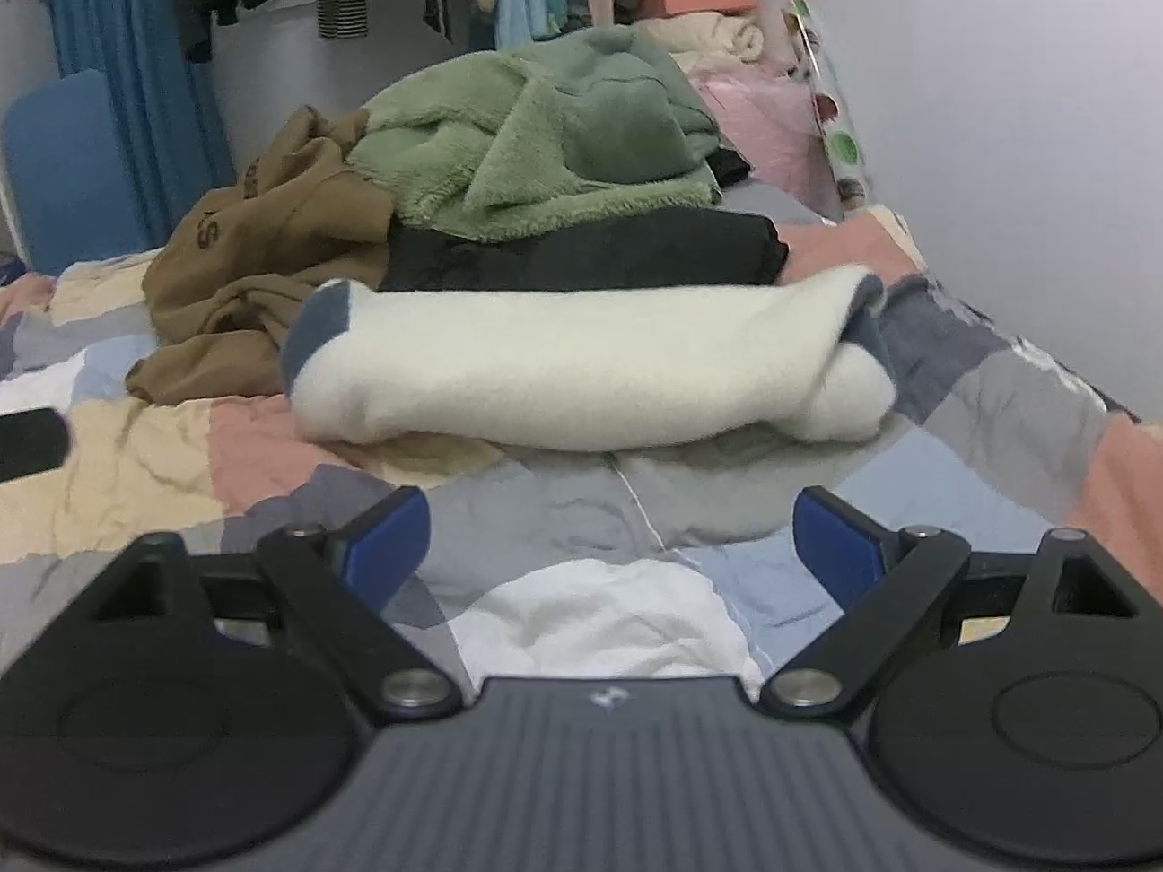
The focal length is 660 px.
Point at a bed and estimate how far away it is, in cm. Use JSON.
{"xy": [153, 447], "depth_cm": 55.1}
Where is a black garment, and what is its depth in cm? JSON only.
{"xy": [585, 254], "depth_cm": 73.6}
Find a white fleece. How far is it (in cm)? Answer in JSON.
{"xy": [585, 366], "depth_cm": 53.5}
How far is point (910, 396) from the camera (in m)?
0.569
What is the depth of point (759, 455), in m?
0.540
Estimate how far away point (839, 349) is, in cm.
54.5
